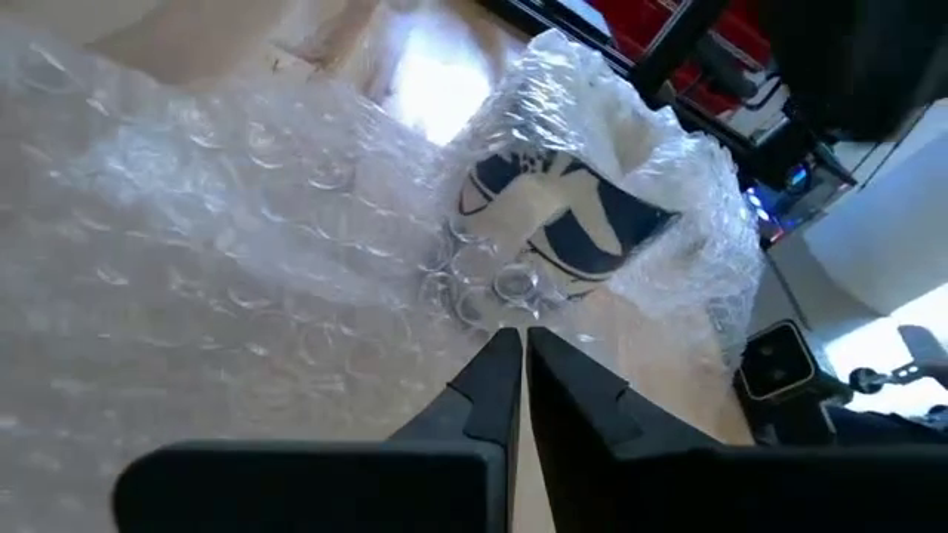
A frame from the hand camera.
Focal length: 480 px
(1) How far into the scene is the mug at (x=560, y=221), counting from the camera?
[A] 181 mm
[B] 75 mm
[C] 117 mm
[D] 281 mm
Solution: A
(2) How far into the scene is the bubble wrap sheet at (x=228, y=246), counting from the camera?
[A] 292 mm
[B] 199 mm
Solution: B
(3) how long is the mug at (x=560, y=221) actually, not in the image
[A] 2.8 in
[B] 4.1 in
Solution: A
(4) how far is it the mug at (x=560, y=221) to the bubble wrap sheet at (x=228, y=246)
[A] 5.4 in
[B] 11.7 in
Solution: A
